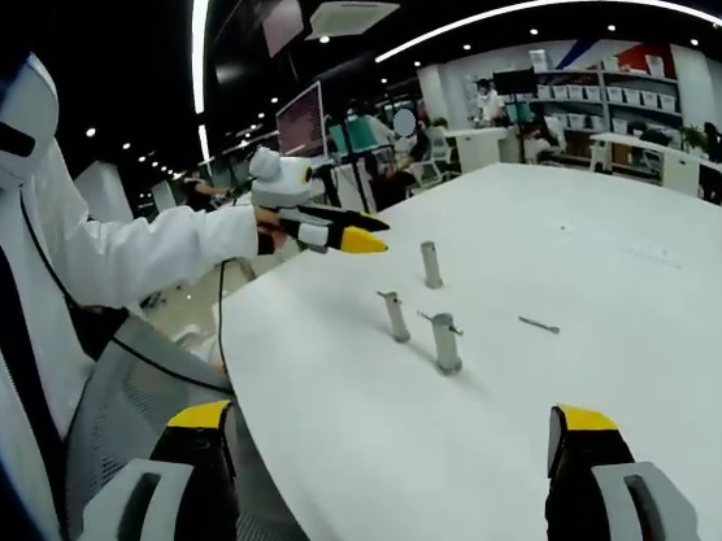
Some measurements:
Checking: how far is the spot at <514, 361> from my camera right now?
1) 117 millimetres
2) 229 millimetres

2)

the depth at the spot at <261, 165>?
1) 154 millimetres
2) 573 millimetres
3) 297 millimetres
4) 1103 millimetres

3)

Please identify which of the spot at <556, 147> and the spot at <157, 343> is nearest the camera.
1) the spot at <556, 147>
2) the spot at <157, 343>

2)

